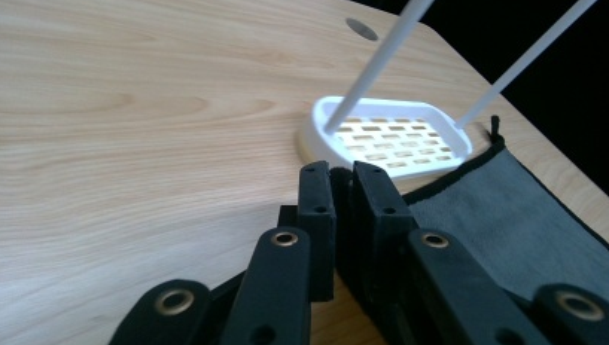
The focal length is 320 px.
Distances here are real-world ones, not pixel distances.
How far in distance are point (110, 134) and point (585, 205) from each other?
1.596ft

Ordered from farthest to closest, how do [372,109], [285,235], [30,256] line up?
[372,109]
[30,256]
[285,235]

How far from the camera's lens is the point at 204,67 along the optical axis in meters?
0.23

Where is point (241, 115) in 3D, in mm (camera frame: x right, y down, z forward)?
(-41, -37, 212)

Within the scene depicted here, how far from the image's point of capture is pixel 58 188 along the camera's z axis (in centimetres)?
13.4

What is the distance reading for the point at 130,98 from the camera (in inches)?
7.07

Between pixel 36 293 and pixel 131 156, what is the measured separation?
0.07 meters

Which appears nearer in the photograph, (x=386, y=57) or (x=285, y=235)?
(x=285, y=235)

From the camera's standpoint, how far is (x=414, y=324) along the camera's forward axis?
0.07m

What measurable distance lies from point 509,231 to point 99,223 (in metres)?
0.28

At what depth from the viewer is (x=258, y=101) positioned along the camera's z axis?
0.749ft

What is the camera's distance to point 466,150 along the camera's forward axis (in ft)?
0.90

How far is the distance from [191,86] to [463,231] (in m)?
0.21

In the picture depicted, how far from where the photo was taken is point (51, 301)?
4.33 inches

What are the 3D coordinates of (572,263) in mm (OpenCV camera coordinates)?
(223, 76, 264)

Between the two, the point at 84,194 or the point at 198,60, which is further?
the point at 198,60

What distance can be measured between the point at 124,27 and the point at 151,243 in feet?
0.52

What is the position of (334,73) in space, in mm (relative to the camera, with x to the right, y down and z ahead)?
(29, -94, 308)

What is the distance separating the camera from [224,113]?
0.21 metres

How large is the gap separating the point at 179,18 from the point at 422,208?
0.769 feet

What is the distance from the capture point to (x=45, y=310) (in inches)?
4.25

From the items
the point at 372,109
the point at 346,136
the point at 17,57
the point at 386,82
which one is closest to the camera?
the point at 17,57

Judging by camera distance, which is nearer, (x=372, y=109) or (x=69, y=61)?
(x=69, y=61)
